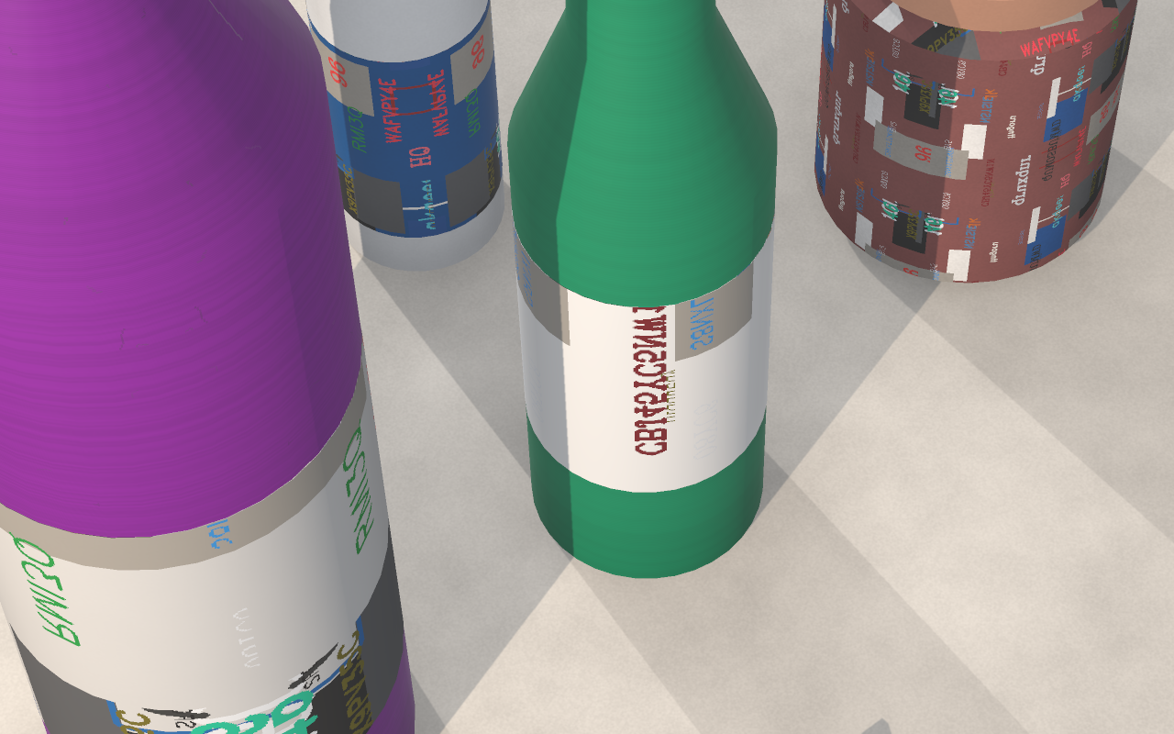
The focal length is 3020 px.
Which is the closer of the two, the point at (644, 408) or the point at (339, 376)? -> The point at (339, 376).
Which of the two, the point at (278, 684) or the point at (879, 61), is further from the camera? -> The point at (879, 61).
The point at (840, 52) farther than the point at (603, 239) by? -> About 0.12 m.
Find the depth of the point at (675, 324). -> About 0.68 m.
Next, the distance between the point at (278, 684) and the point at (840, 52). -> About 0.23 m.
